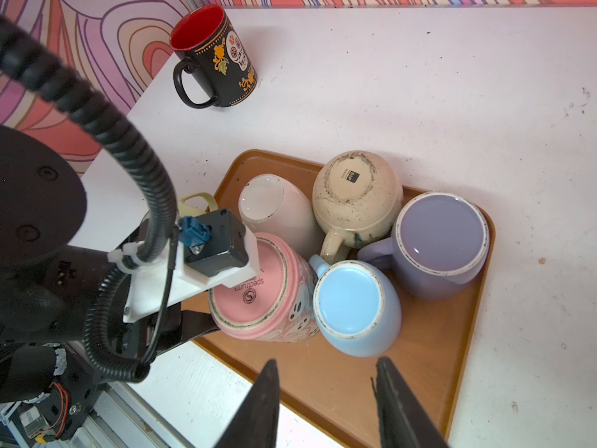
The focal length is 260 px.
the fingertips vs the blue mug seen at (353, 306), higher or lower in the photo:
Lower.
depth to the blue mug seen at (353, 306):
0.213m.
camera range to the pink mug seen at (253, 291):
0.222m.
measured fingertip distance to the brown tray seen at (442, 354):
0.223m.
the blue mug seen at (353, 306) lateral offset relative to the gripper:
Right: 0.021m.
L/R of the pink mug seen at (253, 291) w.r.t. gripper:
Left.
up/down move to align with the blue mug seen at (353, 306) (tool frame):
Down: 0.063m.
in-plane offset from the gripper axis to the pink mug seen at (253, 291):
Left: 0.063m, down: 0.060m.
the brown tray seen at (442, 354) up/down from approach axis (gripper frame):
Down: 0.145m.
